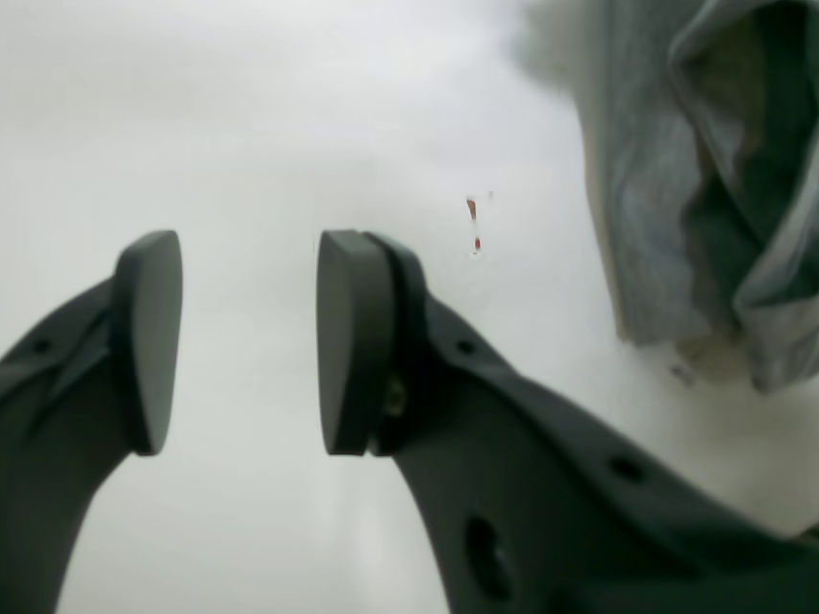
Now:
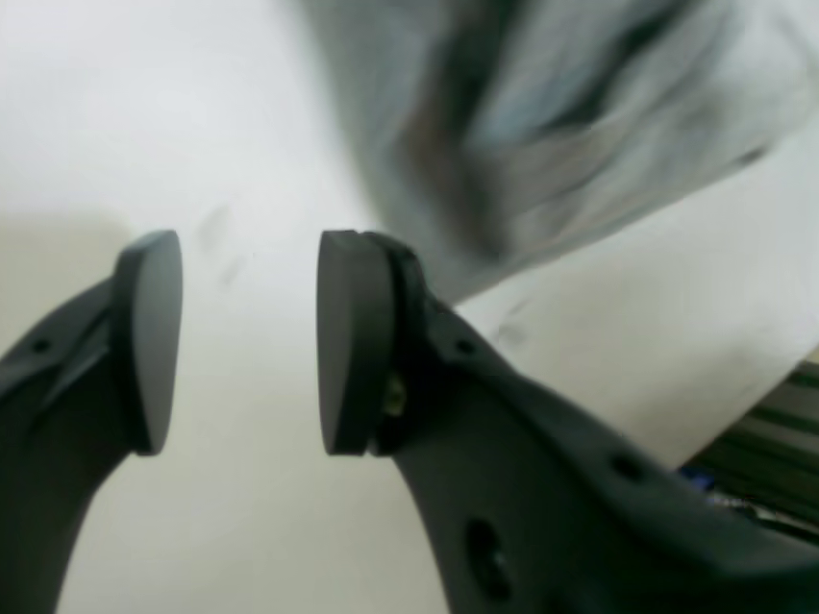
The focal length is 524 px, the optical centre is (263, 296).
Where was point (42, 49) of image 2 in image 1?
[420, 13]
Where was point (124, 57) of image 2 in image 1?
[476, 39]
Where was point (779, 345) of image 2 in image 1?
out of view
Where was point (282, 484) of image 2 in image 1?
hidden
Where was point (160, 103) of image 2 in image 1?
[488, 81]
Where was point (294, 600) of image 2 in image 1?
hidden
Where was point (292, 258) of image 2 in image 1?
[544, 235]
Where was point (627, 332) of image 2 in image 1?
[790, 409]
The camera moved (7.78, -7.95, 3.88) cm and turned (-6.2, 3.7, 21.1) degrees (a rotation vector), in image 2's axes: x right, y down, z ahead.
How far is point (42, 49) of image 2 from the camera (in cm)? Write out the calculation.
In image 1: (420, 13)
Lens distortion: small
Corrected for the turn = (420, 13) rotated by (6.2, -3.7, -21.1) degrees = (265, -95)
Disparity in x = 265 - 42 = 223 px
Pixels from centre = 265 - 263 = 2 px
Depth = (focal length * move right - pixels from centre * move ahead) / disparity = (524 * 7.78 - 2 * 3.88) / 223 = (4076.72 - 7.76) / 223 = 4068.96 / 223 = 18.2 cm
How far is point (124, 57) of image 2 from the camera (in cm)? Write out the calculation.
In image 1: (476, 39)
Lens distortion: small
Corrected for the turn = (476, 39) rotated by (6.2, -3.7, -21.1) degrees = (330, -87)
Disparity in x = 330 - 124 = 206 px
Pixels from centre = 330 - 263 = 67 px
Depth = (focal length * move right - pixels from centre * move ahead) / disparity = (524 * 7.78 - 67 * 3.88) / 206 = (4076.72 - 259.96) / 206 = 3816.76 / 206 = 18.5 cm
